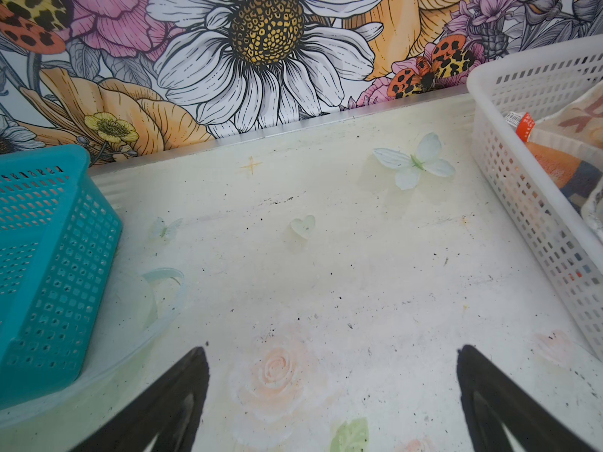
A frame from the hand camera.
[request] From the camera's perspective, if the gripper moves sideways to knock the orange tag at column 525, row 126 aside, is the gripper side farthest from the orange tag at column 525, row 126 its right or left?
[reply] Left.
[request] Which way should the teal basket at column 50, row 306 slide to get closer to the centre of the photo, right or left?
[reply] Right.
